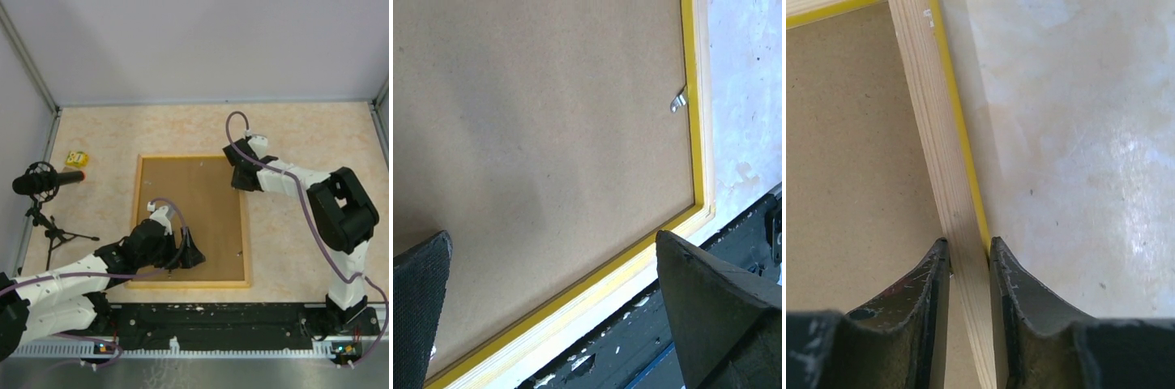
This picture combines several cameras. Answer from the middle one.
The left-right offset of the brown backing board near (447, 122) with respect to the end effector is 0.046 metres to the left.
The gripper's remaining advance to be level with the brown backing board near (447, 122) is 0.039 metres.
